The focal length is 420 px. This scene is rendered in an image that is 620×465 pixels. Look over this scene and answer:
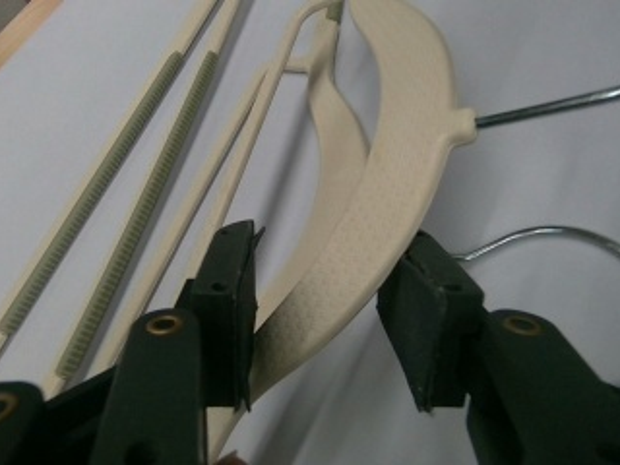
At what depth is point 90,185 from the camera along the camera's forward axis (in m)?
0.178

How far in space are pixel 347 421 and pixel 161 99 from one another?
16.5cm

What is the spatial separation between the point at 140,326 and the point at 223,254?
23mm

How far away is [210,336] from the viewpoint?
7.4 cm

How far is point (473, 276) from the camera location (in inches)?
4.95

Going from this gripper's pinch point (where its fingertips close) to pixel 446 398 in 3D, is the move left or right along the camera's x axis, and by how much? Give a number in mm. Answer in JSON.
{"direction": "right", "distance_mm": 24}

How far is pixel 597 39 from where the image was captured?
0.504ft

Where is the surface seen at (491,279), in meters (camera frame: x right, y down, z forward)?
(0.051, 0.014, 0.124)

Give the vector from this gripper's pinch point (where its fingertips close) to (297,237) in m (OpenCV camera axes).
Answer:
(-0.005, -0.006, 0.029)

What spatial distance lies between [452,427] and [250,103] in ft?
0.467

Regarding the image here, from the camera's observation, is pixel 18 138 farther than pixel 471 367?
Yes

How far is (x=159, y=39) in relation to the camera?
0.222 metres

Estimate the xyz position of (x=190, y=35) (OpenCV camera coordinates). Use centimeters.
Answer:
(-6.3, -10.3, 21.4)

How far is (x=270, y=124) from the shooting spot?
173 millimetres

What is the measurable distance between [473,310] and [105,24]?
268 mm

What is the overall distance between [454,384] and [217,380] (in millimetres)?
43

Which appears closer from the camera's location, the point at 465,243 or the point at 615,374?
the point at 615,374

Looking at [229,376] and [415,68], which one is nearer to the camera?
[229,376]

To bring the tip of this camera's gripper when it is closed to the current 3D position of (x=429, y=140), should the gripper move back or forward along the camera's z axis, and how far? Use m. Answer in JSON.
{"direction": "back", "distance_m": 0.018}

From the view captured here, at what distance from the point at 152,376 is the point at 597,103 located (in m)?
0.156

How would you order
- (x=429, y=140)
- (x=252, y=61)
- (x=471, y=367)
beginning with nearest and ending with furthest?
1. (x=471, y=367)
2. (x=429, y=140)
3. (x=252, y=61)

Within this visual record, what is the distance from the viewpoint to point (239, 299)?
76mm

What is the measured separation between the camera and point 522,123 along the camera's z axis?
0.146 meters

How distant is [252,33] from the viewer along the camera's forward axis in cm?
20.4

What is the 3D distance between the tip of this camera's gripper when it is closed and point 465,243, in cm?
5.0

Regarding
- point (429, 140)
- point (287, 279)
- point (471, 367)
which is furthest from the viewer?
point (287, 279)

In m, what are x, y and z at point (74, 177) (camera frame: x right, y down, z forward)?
(-0.111, -0.026, 0.188)
